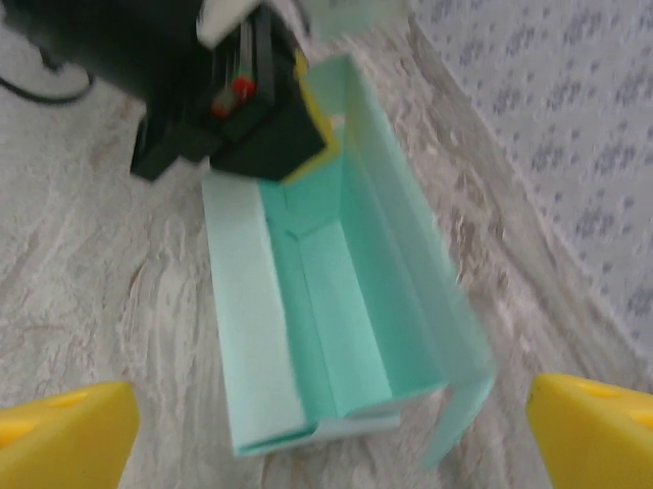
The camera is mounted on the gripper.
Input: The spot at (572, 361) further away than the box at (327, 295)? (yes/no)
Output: Yes
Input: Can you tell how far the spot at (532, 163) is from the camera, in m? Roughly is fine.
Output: 0.60 metres
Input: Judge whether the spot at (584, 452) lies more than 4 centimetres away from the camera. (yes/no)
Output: Yes
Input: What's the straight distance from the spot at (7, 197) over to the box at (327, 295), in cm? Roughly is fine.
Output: 20 centimetres
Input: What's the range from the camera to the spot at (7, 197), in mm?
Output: 229 millimetres
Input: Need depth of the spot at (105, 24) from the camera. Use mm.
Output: 133 millimetres
